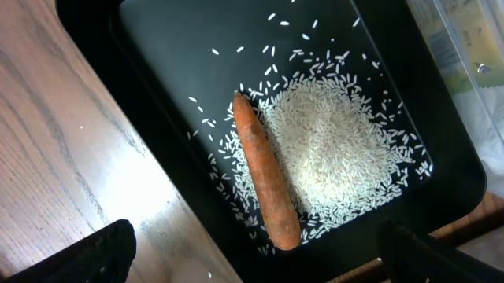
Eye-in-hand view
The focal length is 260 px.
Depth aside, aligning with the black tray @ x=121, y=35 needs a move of 4 inches to the left and 2 inches up.
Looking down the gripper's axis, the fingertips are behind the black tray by 6 inches.
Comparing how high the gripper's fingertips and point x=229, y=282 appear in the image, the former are higher.
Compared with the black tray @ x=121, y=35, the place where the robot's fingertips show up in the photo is lower.
